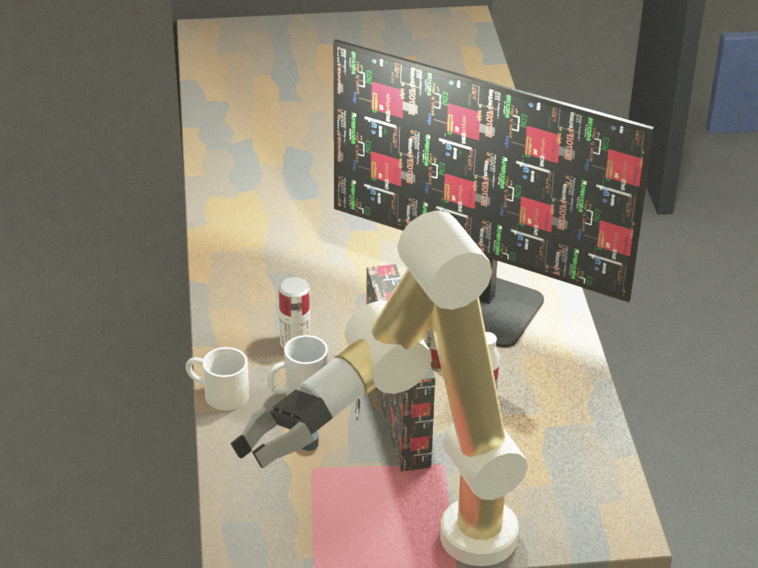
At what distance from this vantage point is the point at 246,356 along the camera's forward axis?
2806 millimetres

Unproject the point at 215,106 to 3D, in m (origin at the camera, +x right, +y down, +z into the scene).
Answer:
(-0.344, -0.374, 3.540)

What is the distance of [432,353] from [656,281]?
1618mm

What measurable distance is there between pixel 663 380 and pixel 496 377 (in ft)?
4.47

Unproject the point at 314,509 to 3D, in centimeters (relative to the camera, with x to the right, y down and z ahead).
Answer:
(-10.1, 35.5, 263.9)

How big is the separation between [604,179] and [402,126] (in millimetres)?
368

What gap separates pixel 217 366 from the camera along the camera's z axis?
284.1cm

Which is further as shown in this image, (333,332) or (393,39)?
(393,39)

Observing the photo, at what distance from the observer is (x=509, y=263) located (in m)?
2.94

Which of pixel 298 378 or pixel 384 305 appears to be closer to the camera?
pixel 384 305

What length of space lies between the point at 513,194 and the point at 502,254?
134 mm

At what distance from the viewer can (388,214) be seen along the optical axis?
300.3cm

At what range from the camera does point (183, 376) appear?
4.06 m

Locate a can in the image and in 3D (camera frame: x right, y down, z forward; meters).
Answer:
[294, 309], at (-0.145, 0.044, 2.862)

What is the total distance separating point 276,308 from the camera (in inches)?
119.12

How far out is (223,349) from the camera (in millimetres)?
2823

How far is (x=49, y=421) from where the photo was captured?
3.93 meters

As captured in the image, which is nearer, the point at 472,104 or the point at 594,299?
the point at 472,104
